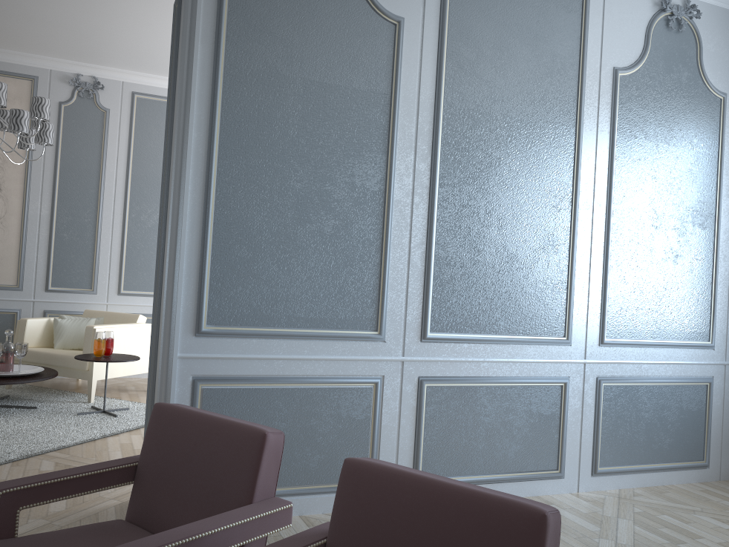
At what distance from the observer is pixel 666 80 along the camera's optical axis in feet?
11.6

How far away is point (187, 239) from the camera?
2.57 metres

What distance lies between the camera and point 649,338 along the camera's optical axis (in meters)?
3.51

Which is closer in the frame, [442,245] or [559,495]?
[442,245]

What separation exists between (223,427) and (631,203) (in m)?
2.63

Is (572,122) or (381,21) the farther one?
(572,122)

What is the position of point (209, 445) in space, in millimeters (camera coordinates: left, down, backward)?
(386, 429, -1645)

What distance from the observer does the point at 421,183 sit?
9.76 feet

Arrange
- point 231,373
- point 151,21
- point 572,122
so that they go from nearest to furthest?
point 231,373
point 572,122
point 151,21

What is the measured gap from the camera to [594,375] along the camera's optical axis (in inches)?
133

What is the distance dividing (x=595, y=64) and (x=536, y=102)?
0.43 meters

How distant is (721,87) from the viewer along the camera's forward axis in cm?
370

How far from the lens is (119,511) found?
2683 mm

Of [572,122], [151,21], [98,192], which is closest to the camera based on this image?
[572,122]

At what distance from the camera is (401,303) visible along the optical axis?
294 centimetres

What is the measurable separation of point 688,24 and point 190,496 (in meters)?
3.52

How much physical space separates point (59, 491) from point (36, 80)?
499cm

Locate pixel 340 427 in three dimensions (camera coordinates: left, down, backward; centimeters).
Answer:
(10, 66, -283)

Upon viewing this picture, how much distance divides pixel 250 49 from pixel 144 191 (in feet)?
12.0

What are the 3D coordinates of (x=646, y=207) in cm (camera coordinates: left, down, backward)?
(-150, -35, -350)

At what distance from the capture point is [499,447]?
3.15 m

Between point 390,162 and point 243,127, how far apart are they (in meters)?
0.66

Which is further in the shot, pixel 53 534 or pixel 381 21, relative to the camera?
pixel 381 21
